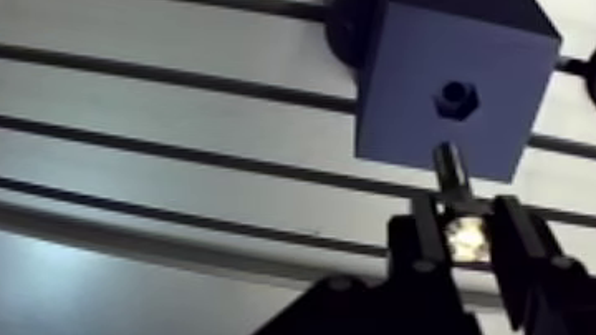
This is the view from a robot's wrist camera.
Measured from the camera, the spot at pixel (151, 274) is 42 centimetres away.
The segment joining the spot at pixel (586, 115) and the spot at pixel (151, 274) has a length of 29 centimetres.
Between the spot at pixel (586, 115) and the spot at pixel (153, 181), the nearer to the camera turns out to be the spot at pixel (586, 115).
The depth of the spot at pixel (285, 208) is 39 centimetres.
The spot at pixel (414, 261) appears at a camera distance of 14 centimetres.
